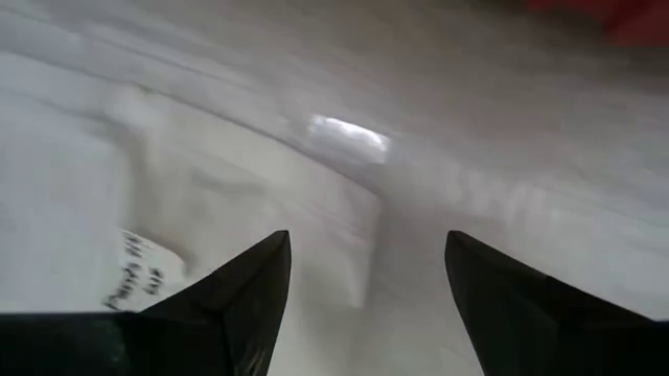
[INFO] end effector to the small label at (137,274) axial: 4.7 cm
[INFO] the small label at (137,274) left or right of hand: left
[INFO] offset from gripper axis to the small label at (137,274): left: 11.1 cm, then down: 4.4 cm
